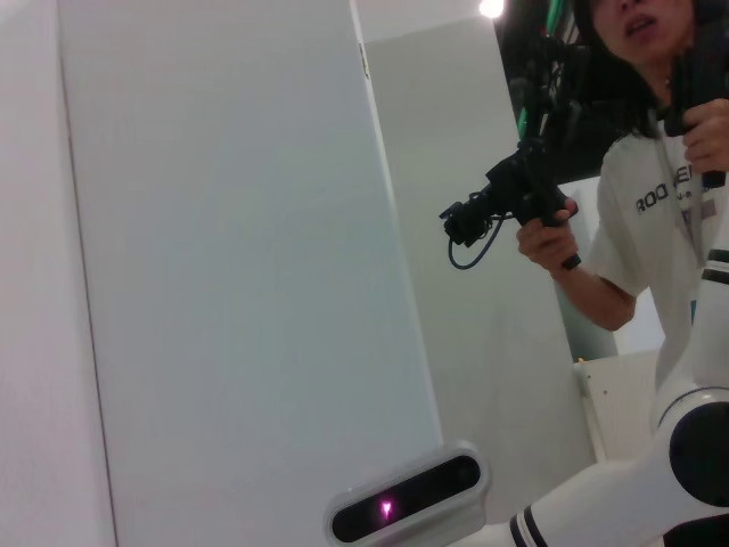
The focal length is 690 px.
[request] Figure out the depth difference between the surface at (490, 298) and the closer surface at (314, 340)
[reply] 100.1 cm.
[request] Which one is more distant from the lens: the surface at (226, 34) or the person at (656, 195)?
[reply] The person at (656, 195).
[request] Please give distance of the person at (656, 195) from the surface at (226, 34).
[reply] 67.0 cm.
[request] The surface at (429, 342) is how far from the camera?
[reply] 180.6 cm.
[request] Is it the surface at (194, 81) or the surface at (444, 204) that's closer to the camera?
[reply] The surface at (194, 81).
